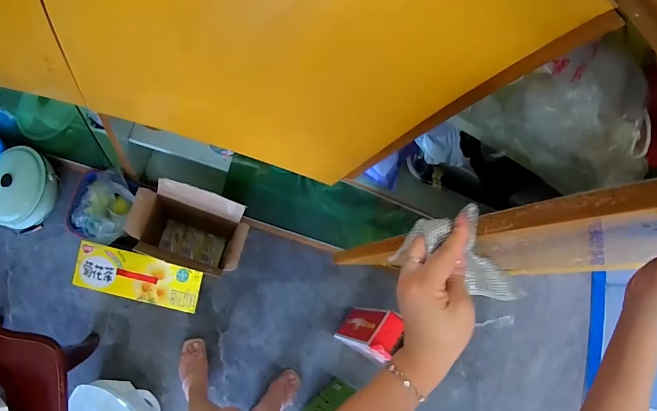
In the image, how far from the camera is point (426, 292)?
0.943ft

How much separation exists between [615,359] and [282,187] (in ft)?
3.218

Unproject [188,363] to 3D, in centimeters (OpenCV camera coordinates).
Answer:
(-42.9, 45.0, 105.6)

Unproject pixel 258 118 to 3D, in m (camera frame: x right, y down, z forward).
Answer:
(-0.170, -0.213, 0.933)

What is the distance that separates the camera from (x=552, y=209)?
22.9cm

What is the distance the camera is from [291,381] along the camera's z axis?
1137mm

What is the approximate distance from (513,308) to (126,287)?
4.779 feet

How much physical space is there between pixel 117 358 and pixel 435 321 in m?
1.117

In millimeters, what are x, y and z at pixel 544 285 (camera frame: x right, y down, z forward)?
(927, 314, 1492)

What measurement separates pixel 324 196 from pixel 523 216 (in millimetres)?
918

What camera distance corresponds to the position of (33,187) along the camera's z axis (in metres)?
0.853

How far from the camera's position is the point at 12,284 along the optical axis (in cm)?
92.9

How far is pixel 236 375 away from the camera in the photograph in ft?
3.670

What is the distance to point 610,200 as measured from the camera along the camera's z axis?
18.5 cm

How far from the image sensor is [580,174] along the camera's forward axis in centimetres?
40.7

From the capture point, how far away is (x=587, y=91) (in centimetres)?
38.2
